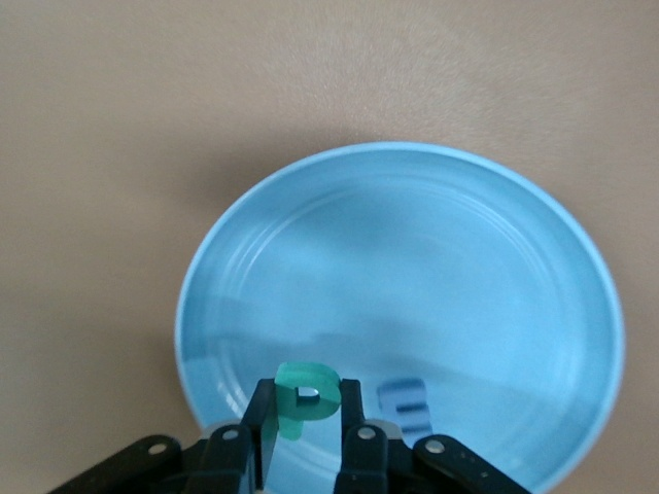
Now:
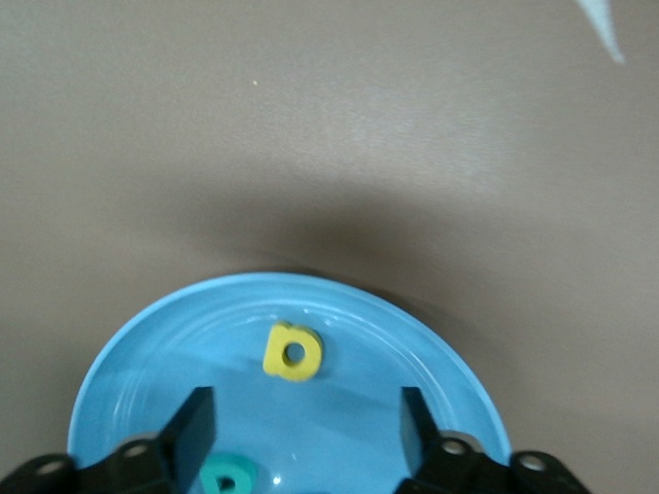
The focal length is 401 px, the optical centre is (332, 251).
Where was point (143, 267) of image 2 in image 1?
[243, 145]
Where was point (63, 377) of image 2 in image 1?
[158, 262]
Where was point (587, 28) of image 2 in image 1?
out of view
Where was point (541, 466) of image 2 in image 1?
on the gripper
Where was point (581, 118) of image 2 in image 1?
out of view
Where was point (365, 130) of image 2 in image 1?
out of view
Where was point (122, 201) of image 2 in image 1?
[222, 74]
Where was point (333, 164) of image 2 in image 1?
[449, 31]
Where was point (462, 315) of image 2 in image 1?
[569, 195]
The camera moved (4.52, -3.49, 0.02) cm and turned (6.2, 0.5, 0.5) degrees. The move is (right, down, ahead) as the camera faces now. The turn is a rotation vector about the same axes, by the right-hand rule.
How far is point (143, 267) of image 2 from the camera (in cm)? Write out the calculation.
Same point in image 1: (243, 145)
Lens distortion: small
Corrected for the turn = (243, 145) rotated by (-6.2, -0.5, -0.5) degrees = (241, 191)
Disparity in x = 241 - 143 = 98 px
Pixels from centre = 241 - 332 = -91 px
Depth = (focal length · move right - pixels from centre · move ahead) / disparity = (401 · 4.52 - (-91) · 0.02) / 98 = (1812.52 - (-1.82)) / 98 = 1814.34 / 98 = 18.5 cm
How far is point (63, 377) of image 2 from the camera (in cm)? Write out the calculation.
Same point in image 1: (158, 262)
Lens distortion: small
Corrected for the turn = (158, 262) rotated by (-6.2, -0.5, -0.5) degrees = (153, 307)
Disparity in x = 153 - 63 = 90 px
Pixels from centre = 153 - 332 = -179 px
Depth = (focal length · move right - pixels from centre · move ahead) / disparity = (401 · 4.52 - (-179) · 0.02) / 90 = (1812.52 - (-3.58)) / 90 = 1816.1 / 90 = 20.2 cm
